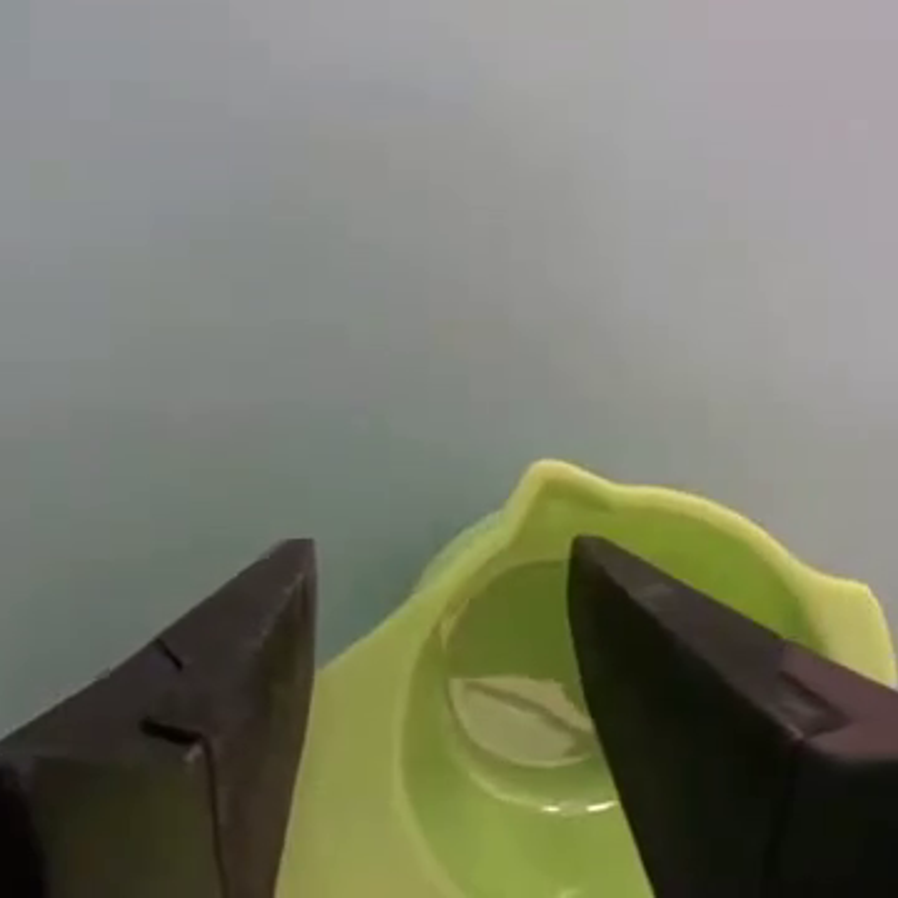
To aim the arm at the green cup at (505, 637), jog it 0.9 cm to the right and 2.2 cm down.
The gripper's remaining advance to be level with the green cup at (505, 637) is 2.1 cm.
